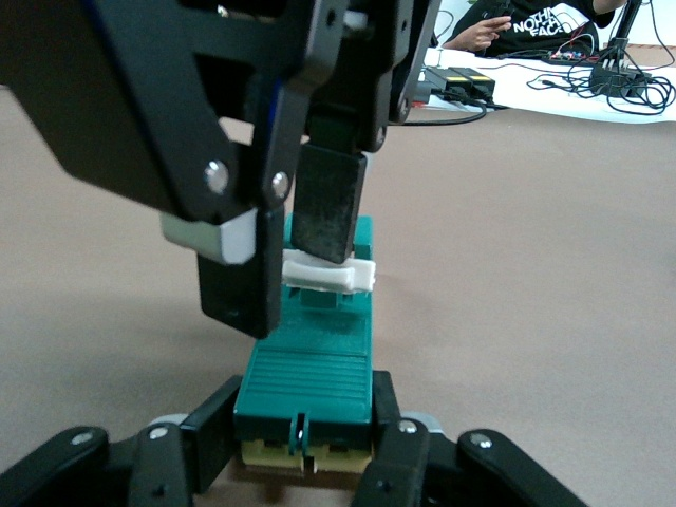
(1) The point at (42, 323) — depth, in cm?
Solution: 19.1
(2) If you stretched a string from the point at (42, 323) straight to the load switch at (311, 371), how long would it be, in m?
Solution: 0.142
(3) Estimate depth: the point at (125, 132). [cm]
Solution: 6.7
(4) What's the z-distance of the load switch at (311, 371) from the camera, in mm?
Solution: 135
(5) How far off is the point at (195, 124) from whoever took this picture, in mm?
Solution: 74
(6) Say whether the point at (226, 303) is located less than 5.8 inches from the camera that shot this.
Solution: Yes.
